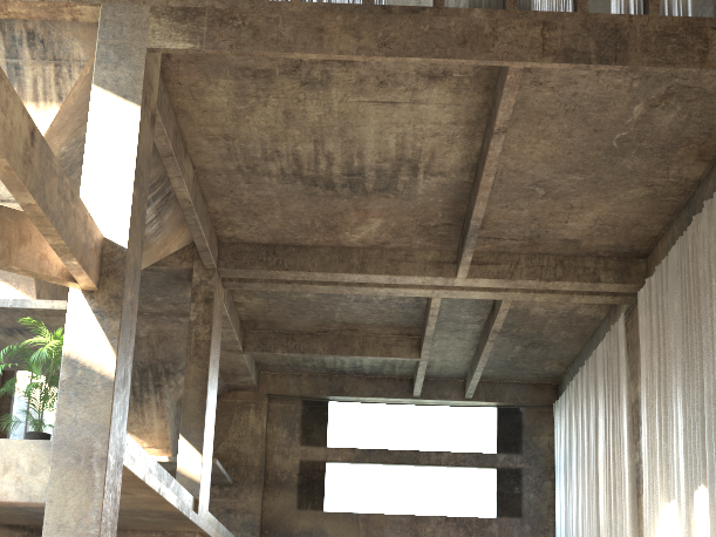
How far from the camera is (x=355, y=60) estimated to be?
1291 cm

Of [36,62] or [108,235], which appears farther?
[36,62]

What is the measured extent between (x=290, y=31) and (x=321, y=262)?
7309 mm

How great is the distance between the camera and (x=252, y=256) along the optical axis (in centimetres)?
1976

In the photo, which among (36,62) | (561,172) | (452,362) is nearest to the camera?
(36,62)

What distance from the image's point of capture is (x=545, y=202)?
17.7 meters

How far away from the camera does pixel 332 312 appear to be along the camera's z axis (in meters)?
23.4

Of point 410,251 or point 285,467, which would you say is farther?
point 285,467

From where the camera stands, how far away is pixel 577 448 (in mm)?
24183

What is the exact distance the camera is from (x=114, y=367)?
11.4m

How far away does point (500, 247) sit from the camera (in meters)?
19.5

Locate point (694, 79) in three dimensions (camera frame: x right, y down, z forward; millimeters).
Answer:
(4443, -2468, 14013)

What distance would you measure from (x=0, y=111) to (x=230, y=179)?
8697mm

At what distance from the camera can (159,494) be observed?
13874 mm

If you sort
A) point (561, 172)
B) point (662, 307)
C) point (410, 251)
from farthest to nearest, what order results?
1. point (410, 251)
2. point (662, 307)
3. point (561, 172)

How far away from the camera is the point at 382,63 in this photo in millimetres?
14015

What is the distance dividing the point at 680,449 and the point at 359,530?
12.8 metres

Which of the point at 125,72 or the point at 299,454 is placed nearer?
the point at 125,72

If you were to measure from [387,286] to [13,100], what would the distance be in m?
11.9

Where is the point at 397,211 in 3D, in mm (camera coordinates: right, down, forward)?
(695, -966, 18242)

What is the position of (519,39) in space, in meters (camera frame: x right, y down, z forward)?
(1.95, -2.73, 12.89)

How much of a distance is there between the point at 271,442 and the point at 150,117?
16.3m

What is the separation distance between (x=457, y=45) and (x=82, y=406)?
6.14m
